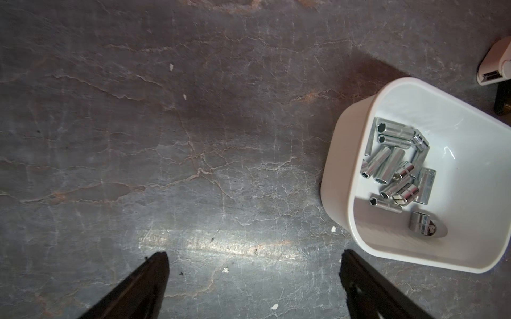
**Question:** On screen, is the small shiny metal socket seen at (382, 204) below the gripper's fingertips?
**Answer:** no

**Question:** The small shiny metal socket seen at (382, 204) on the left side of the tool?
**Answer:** no

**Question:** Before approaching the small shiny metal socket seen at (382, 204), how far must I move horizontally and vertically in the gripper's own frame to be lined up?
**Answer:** 17.2cm to the right; 7.1cm down

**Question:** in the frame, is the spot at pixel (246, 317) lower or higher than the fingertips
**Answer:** lower

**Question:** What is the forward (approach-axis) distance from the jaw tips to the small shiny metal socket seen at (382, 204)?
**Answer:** around 12.5cm

